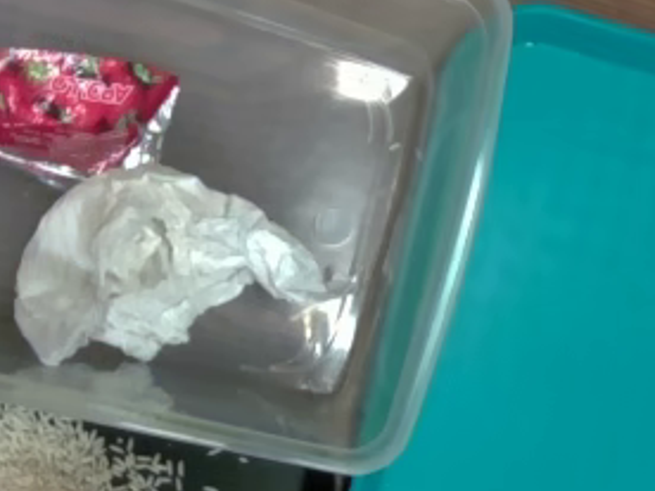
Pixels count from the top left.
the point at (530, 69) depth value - 384 mm
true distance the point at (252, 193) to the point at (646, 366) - 217 mm
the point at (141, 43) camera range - 369 mm
